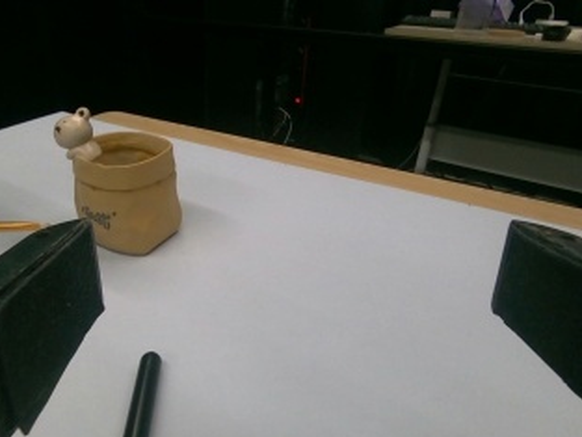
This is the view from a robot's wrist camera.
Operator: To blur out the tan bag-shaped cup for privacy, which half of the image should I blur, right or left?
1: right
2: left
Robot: 2
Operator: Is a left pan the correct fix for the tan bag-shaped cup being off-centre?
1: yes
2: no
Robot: 1
